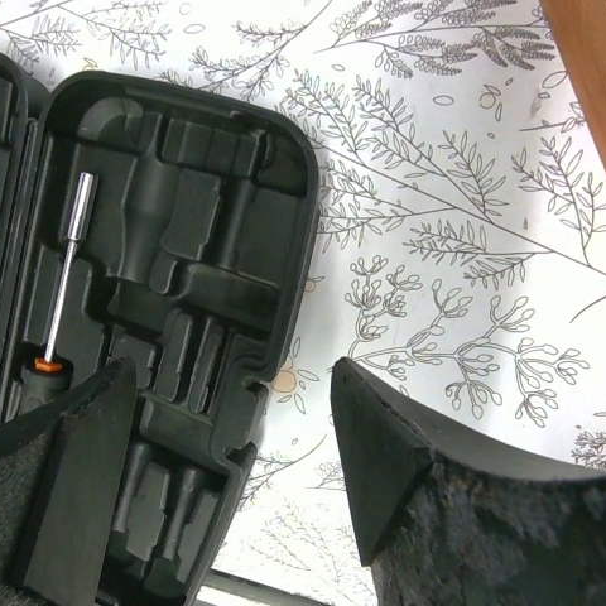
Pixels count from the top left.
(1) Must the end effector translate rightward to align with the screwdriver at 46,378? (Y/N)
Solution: N
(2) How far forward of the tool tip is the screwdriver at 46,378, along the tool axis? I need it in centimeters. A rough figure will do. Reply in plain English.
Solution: Moving straight along its axis, the tool tip reaches the level of the screwdriver at 46,378 after 5 centimeters.
